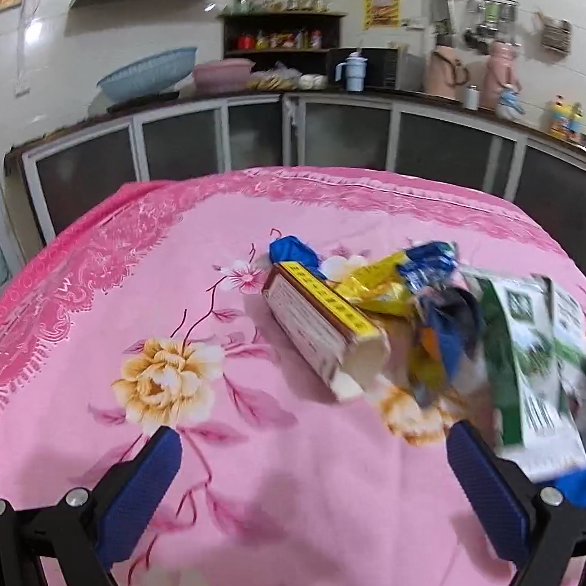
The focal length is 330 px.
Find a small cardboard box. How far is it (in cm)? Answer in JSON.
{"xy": [338, 341], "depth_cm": 20.5}
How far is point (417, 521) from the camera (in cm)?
16.3
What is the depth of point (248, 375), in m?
0.244
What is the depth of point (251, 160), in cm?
165.3
